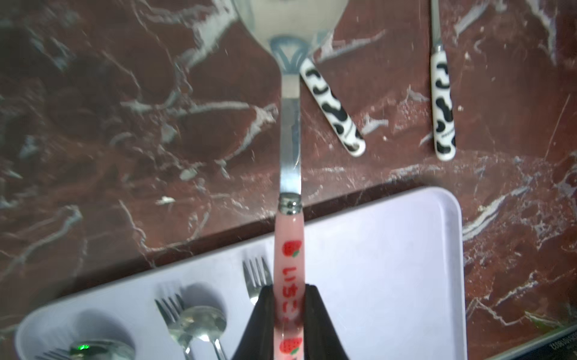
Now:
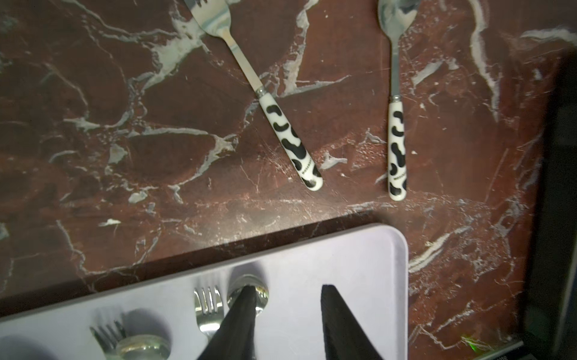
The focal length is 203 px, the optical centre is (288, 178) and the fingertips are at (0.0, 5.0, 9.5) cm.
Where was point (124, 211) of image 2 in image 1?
[177, 189]
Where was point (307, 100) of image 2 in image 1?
[344, 61]
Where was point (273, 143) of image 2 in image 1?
[312, 110]
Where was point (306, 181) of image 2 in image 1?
[348, 145]
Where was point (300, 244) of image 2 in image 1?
[344, 213]
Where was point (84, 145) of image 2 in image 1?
[139, 126]
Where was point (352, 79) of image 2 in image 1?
[389, 35]
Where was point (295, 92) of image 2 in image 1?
[332, 55]
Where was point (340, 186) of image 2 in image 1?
[382, 150]
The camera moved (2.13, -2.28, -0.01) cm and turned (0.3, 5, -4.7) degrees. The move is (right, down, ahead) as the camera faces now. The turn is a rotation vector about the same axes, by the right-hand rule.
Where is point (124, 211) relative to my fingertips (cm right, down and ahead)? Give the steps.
Same point in image 1: (177, 189)
Lens distortion: small
Without the rotation = (177, 189) rotated by (-0.3, -5, 4.7) degrees = (152, 180)
Disparity in y = 180 − 211 = -31 px
Pixels from centre = 180 − 178 = 2 px
Depth = (focal length × move down − pixels from centre × move ahead) ÷ disparity = (203 × (-2.28) − 2 × (-0.01)) ÷ (-31) = (-462.84 − (-0.02)) ÷ (-31) = -462.82 ÷ (-31) = 14.9 cm
Right of the camera = (x − centre x) × depth ÷ focal length = (124 − 288) × 14.9 ÷ 203 = -12.0 cm
Down from the camera = (y − centre y) × depth ÷ focal length = (211 − 178) × 14.9 ÷ 203 = 2.4 cm
Offset = (right, down, depth) − fingertips = (-12.0, 2.4, 14.9) − (0.0, 5.0, 9.5) = (-12.0, -2.6, 5.4) cm
Between the fingers? no
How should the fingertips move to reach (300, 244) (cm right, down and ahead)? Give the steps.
Same point in image 1: (344, 213)
Lens distortion: small
Without the rotation = (344, 213) rotated by (-0.3, -5, 4.7) degrees = (322, 217)
Disparity in y = 217 − 244 = -27 px
Pixels from centre = 217 − 178 = 39 px
Depth = (focal length × move down − pixels from centre × move ahead) ÷ disparity = (203 × (-2.28) − 39 × (-0.01)) ÷ (-27) = (-462.84 − (-0.39)) ÷ (-27) = -462.45 ÷ (-27) = 17.1 cm
Right of the camera ≈ 1.1 cm
Down from the camera ≈ 5.2 cm
Offset = (right, down, depth) − fingertips = (1.1, 5.2, 17.1) − (0.0, 5.0, 9.5) = (1.1, 0.2, 7.6) cm
Between the fingers? no
